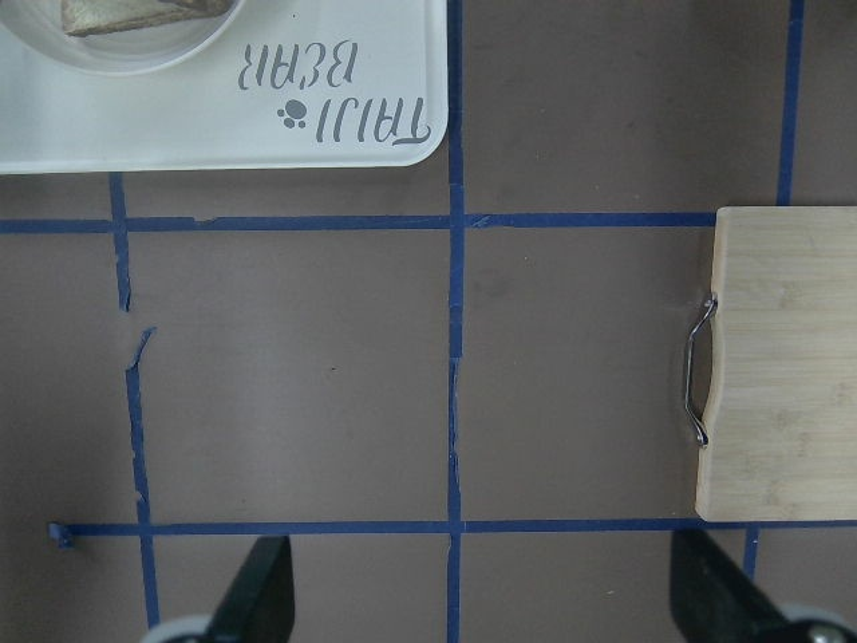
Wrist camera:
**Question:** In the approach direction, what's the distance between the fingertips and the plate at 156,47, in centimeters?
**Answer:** 28.9

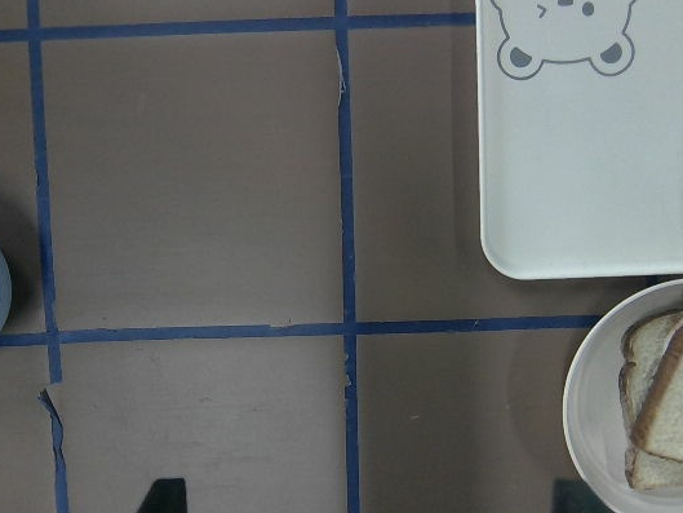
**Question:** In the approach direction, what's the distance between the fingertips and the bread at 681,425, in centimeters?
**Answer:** 28.7

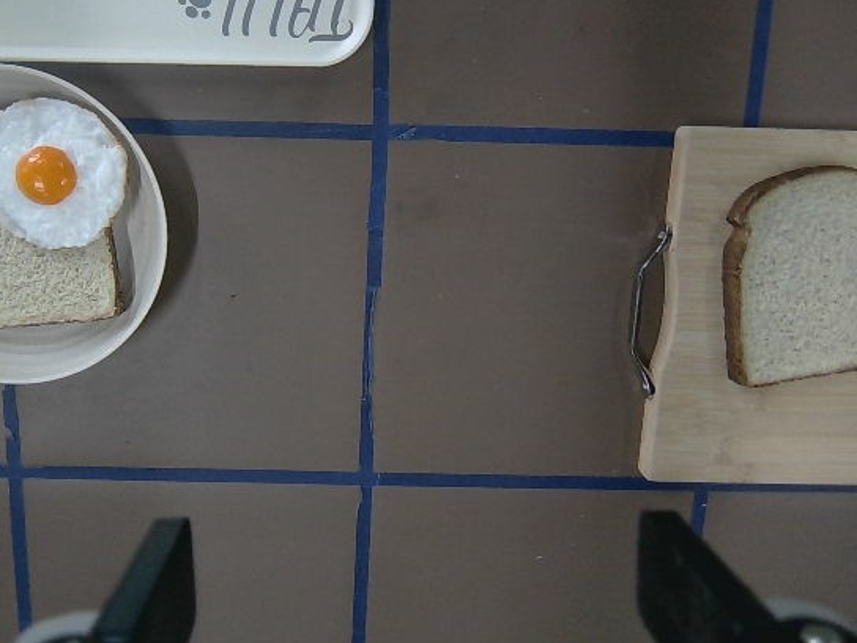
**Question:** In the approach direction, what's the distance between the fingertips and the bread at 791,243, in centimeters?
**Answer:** 29.9

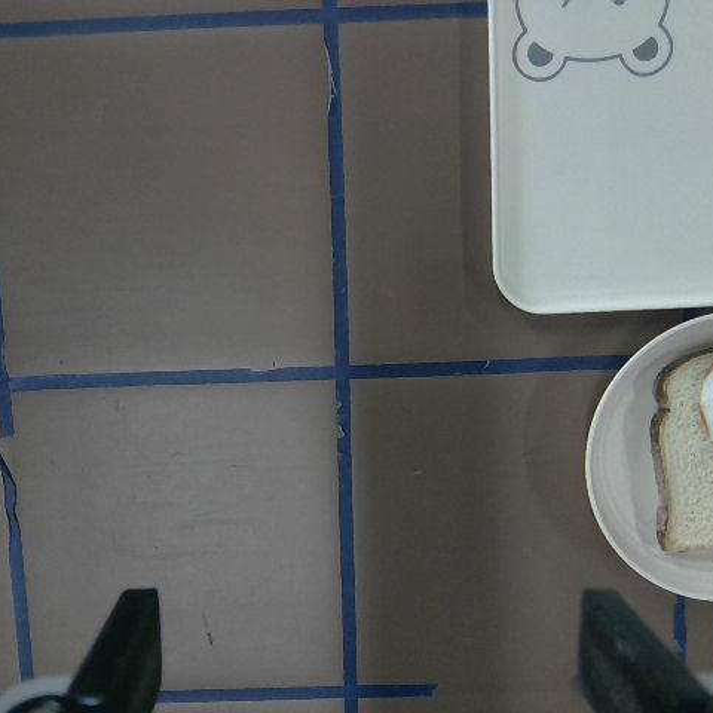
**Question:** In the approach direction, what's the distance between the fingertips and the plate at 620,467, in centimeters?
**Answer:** 31.6

